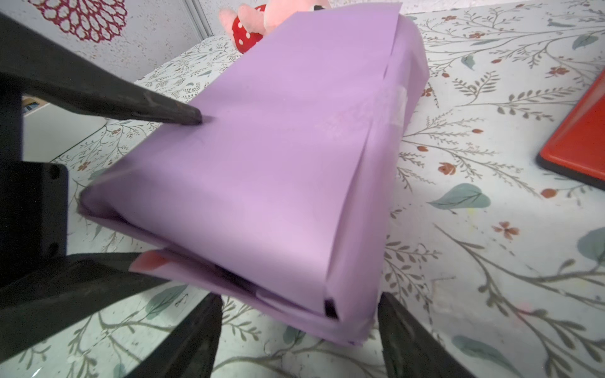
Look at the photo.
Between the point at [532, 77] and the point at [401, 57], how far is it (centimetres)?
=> 17.9 cm.
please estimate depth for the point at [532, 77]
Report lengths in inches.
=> 7.5 in.
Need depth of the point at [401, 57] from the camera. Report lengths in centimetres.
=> 11.0 cm.
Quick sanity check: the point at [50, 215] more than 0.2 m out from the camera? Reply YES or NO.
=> NO.
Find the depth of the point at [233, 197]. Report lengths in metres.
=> 0.073 m.
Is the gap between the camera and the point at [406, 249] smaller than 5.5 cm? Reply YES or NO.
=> NO.
